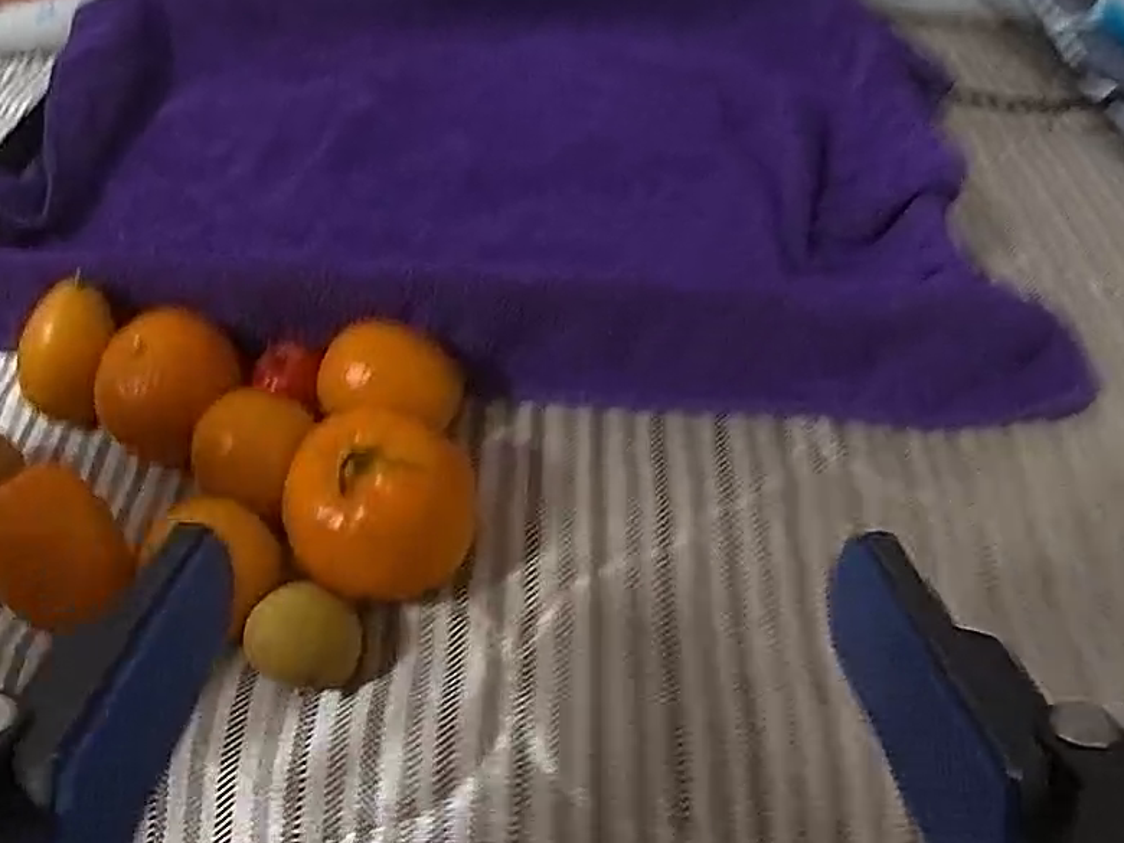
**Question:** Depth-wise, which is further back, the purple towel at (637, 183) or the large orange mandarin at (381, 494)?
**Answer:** the purple towel

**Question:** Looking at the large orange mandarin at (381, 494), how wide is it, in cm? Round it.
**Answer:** approx. 4 centimeters

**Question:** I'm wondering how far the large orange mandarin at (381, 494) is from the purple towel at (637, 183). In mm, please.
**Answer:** approx. 154 millimeters

